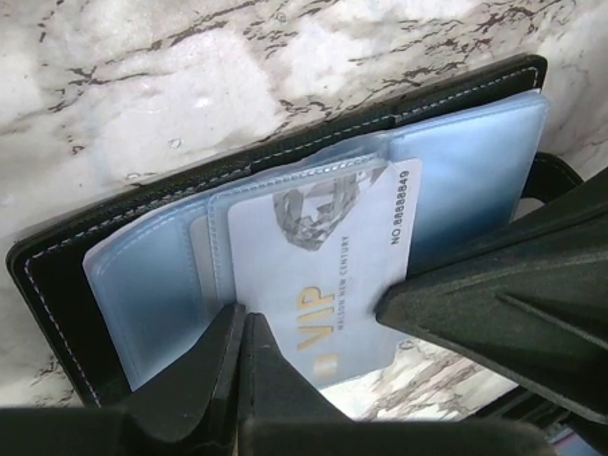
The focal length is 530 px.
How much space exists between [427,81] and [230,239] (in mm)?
70

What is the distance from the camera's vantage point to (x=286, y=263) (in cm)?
14.4

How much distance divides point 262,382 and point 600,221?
0.383ft

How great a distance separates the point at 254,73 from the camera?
0.118 meters

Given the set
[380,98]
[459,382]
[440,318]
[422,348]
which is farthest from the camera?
[459,382]

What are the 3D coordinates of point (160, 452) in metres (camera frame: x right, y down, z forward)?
(-0.011, 0.018, 0.040)

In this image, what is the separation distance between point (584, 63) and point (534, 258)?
0.077 metres

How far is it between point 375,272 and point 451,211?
0.033 meters

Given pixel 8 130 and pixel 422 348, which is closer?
pixel 8 130

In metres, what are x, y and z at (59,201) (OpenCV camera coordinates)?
(-0.052, -0.006, 0.108)

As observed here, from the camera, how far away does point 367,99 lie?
0.141 m

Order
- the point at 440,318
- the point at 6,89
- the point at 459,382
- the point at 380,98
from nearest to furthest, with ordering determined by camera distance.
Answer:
the point at 6,89 → the point at 380,98 → the point at 440,318 → the point at 459,382

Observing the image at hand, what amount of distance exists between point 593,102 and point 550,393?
110mm

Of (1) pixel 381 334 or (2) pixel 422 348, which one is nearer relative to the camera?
(1) pixel 381 334

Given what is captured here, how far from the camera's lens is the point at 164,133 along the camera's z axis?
11.3 centimetres

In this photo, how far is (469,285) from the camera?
16.0 cm

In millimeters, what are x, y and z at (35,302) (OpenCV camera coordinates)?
(-60, 17, 112)

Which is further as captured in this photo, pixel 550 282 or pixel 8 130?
pixel 550 282

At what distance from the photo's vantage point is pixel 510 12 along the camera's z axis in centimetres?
15.4

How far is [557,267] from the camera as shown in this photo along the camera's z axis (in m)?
0.157

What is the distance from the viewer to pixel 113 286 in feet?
0.385

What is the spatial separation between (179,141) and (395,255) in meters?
0.077

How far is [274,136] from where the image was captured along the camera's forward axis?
0.131 metres
